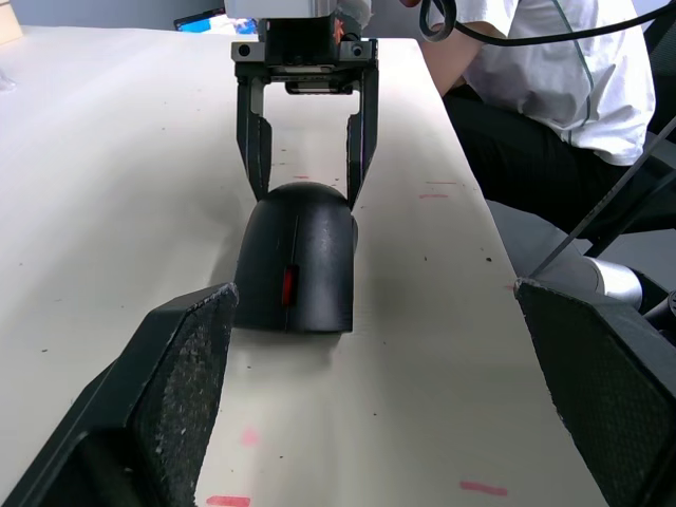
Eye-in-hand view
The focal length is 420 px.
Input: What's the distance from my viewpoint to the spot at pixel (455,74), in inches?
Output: 33.4in, roughly.
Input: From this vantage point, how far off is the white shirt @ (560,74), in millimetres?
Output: The white shirt @ (560,74) sits about 789mm away.
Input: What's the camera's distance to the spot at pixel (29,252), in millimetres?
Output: Depth: 247mm.
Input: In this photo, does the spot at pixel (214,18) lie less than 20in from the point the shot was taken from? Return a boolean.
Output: False
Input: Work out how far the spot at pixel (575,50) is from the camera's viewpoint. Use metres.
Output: Around 0.765m.
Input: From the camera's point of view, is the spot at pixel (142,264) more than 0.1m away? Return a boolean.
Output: True
